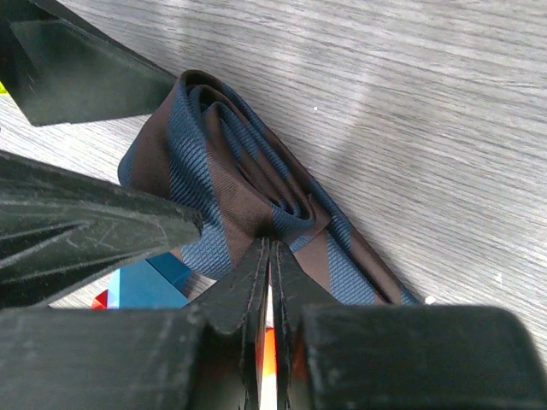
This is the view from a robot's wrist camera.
Tell me the distance from the viewpoint to point <365, 98>. Use millimeters. Number only. -> 144
I'd like to know which is nearer the camera: point <97, 208> or point <358, 25>. -> point <97, 208>
Does point <41, 280> or point <121, 49> sit farther from the camera? -> point <121, 49>
Compute the depth of point <365, 240> in camera coordinates. Use millimeters. Number only. -> 162
How distant is point <367, 154> from point <358, 25> (millimeters)? Number only. -> 49
Estimate how far point <41, 280> lies from point <365, 240> in the physical scene. Use millimeters. Number only. -> 124
Can you tell how far point <367, 154> is from the camera (millimeters)? Number only. -> 152
Find the distance between point <365, 98> and point <97, 208>. Use millimeters. Number only. -> 104
